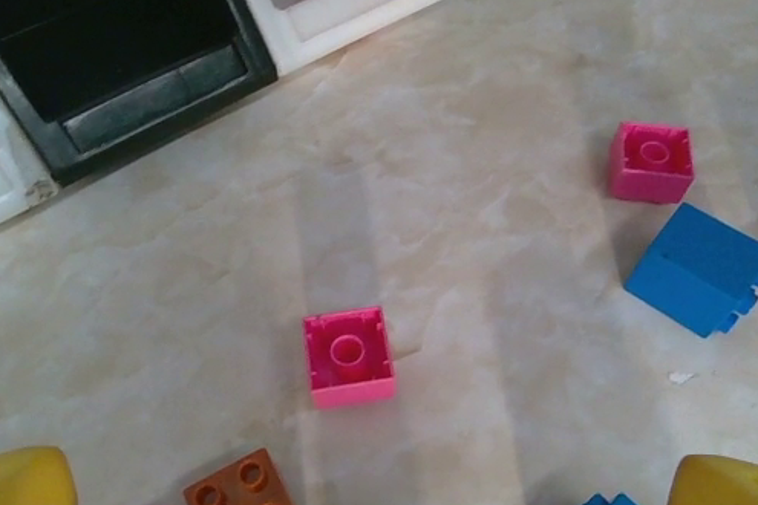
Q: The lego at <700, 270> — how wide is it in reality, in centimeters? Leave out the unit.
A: 4.3
